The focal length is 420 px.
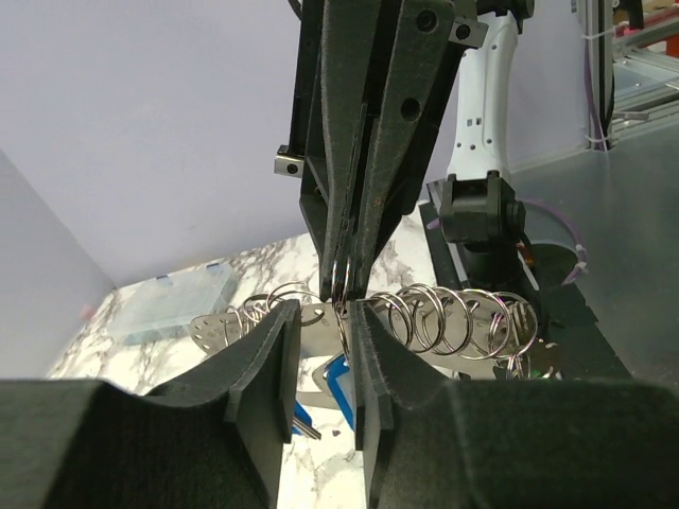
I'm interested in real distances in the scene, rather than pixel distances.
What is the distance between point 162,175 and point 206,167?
9.1 cm

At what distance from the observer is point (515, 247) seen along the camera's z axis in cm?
50.0

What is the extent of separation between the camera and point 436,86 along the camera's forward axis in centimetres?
18.6

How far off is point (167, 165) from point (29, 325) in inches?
15.01

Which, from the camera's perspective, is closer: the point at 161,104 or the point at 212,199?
the point at 161,104

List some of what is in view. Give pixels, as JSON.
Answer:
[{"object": "blue key", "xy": [340, 386]}]

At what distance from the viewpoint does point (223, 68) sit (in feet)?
2.247

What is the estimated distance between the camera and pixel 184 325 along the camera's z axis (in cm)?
66.2

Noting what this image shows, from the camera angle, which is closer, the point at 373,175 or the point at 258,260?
the point at 373,175

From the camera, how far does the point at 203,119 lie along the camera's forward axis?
0.736 m

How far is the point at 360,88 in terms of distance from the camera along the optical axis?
16.1 cm

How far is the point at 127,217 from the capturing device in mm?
860

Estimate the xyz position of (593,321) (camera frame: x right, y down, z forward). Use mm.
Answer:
(268, 66, 440)

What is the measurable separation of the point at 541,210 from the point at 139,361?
68.0cm

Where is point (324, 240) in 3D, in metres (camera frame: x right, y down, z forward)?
(-0.009, -0.009, 0.188)

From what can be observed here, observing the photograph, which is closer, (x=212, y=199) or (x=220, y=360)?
(x=220, y=360)

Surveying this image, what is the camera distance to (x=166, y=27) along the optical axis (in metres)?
0.650

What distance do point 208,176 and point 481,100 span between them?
21.09 inches
